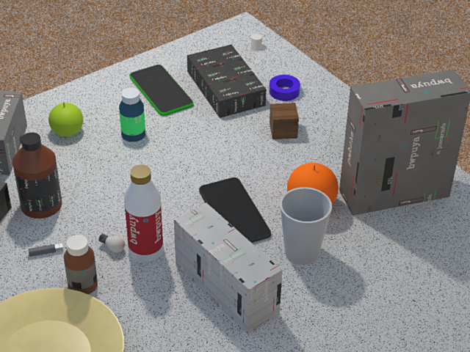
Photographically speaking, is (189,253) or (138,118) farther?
(138,118)

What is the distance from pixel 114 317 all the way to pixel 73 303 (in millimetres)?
71

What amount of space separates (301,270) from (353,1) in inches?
77.46

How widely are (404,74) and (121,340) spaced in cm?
184.4

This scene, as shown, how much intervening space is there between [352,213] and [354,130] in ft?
0.499

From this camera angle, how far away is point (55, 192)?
62.37 inches

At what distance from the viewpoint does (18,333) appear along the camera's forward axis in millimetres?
1419

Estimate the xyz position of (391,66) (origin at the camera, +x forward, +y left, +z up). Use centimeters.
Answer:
(305.0, -47.8, 33.6)

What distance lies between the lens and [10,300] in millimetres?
1443

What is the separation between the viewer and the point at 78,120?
1.729 metres

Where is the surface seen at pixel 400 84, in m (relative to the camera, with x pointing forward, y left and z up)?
(1.515, -0.252, 0.139)

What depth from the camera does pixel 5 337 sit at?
141.1 cm

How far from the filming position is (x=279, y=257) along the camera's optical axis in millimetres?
1540

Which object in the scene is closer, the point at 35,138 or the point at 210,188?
the point at 35,138

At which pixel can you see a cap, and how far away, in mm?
(256,42), 1942 mm

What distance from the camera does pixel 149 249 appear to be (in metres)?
1.514

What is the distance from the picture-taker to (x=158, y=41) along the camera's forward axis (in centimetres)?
313.8
